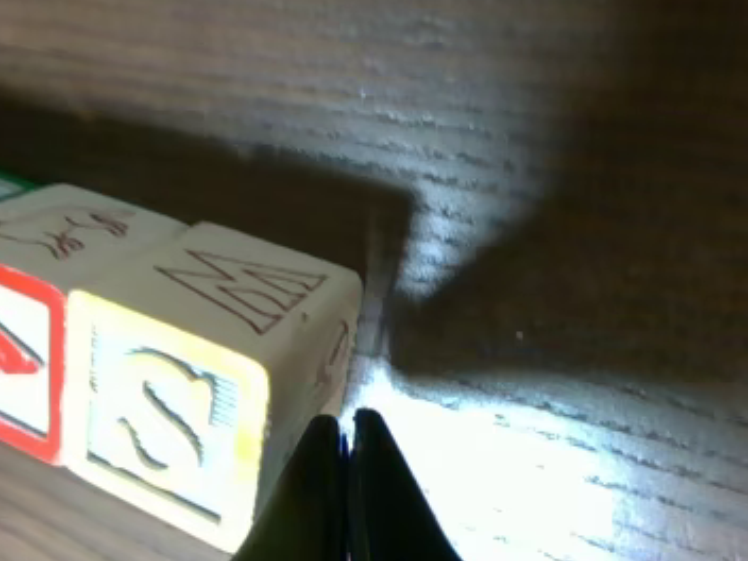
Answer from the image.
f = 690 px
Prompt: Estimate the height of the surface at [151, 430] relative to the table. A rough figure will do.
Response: Approximately 31 millimetres.

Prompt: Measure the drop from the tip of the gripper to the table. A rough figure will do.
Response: Approximately 18 millimetres.

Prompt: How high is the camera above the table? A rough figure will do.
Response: Approximately 92 millimetres.

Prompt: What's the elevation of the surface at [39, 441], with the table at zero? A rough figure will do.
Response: Approximately 31 millimetres.

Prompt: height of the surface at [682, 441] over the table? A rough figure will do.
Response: Approximately 0 millimetres.

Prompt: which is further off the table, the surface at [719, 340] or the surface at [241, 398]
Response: The surface at [241, 398].

